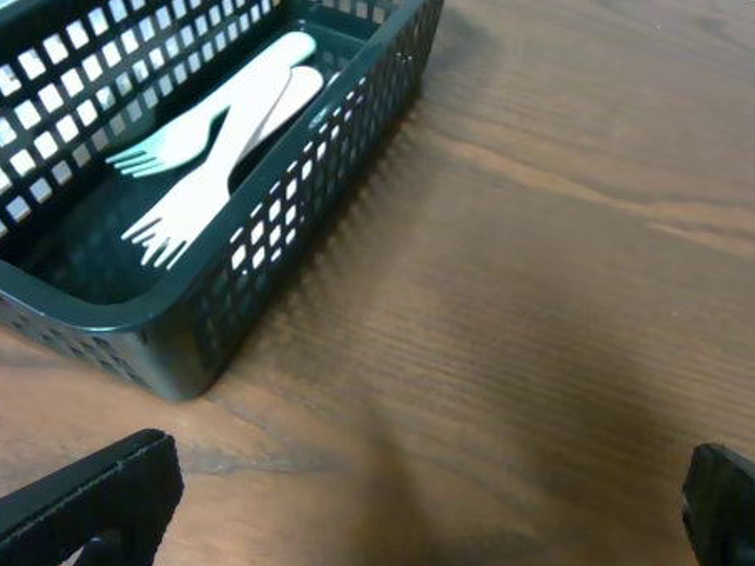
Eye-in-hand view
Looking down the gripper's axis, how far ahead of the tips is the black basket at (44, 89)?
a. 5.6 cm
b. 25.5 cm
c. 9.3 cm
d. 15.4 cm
d.
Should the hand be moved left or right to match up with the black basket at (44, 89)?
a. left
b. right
a.
